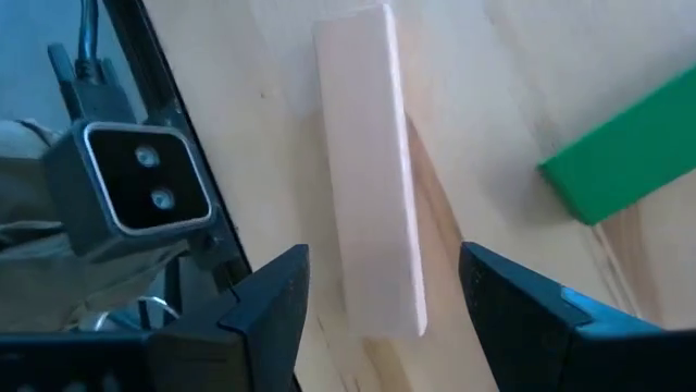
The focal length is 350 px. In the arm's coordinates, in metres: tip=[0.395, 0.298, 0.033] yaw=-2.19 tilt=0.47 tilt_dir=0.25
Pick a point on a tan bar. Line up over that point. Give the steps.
Tan bar: pixel (370, 185)
Going straight down, the gripper lands at: (404, 243)
Error right in the picture ≈ -0.013 m
Error up in the picture ≈ 0.022 m
Picture right, in the arm's axes = (cos(yaw), sin(yaw)) = (cos(-2.19), sin(-2.19)) = (-0.580, -0.814)
Picture up, in the arm's axes = (-sin(yaw), cos(yaw)) = (0.814, -0.580)
Move = error right × picture right + error up × picture up = -0.013 × (-0.580, -0.814) + 0.022 × (0.814, -0.580) = (0.025, -0.002) m
Goal = tip + move = (0.395, 0.298) + (0.025, -0.002) = (0.420, 0.296) m
Length of the move = √(0.025² + (-0.002)²) = 0.025 m
Lined up already (within 0.02 m)? 0.025 ≥ 0.02, so no
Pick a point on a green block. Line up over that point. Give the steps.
Green block: pixel (631, 158)
Going straight down, the gripper lands at: (404, 243)
Error right in the picture ≈ 0.069 m
Error up in the picture ≈ 0.031 m
Picture right, in the arm's axes = (cos(yaw), sin(yaw)) = (cos(-2.19), sin(-2.19)) = (-0.580, -0.814)
Picture up, in the arm's axes = (-sin(yaw), cos(yaw)) = (0.814, -0.580)
Move = error right × picture right + error up × picture up = 0.069 × (-0.580, -0.814) + 0.031 × (0.814, -0.580) = (-0.015, -0.074) m
Goal = tip + move = (0.395, 0.298) + (-0.015, -0.074) = (0.380, 0.224) m
Length of the move = √((-0.015)² + (-0.074)²) = 0.076 m
Lined up already (within 0.02 m)? 0.076 ≥ 0.02, so no
